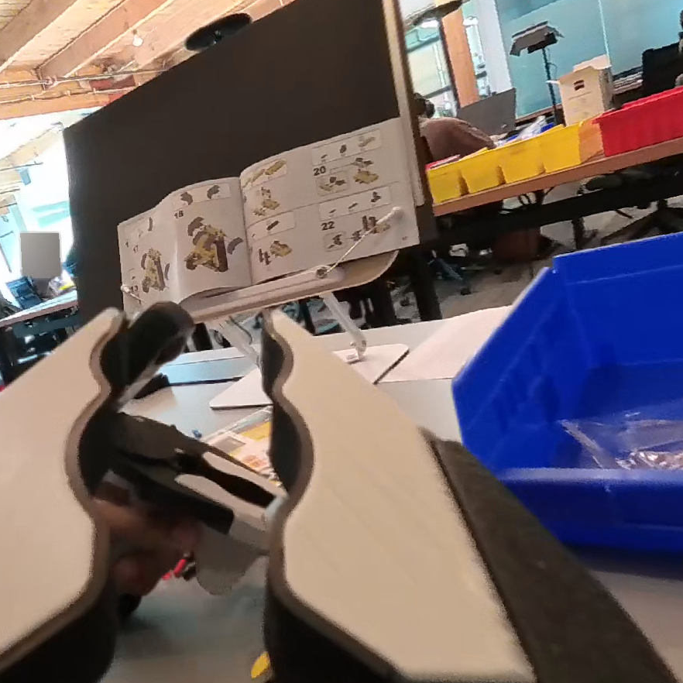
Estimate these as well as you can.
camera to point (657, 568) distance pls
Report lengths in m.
0.345 m.
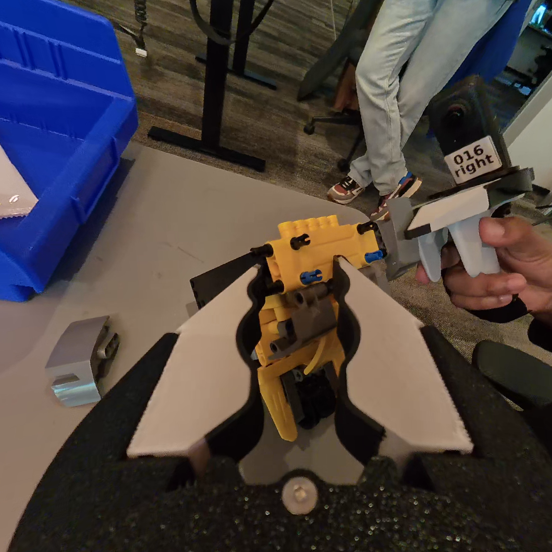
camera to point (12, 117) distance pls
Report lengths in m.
0.316 m.
